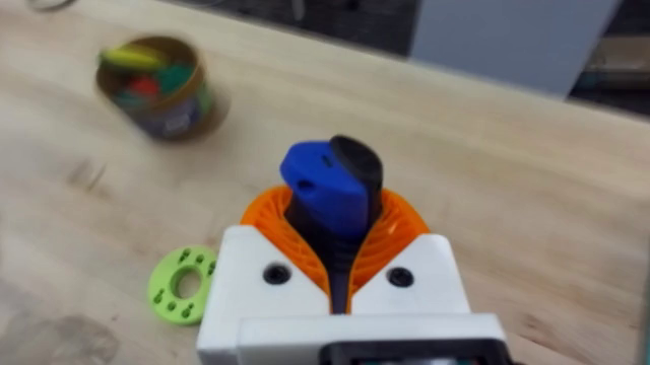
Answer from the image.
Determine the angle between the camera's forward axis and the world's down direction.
28 degrees
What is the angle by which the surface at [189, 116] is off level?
84 degrees
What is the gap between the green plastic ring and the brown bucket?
17.1cm
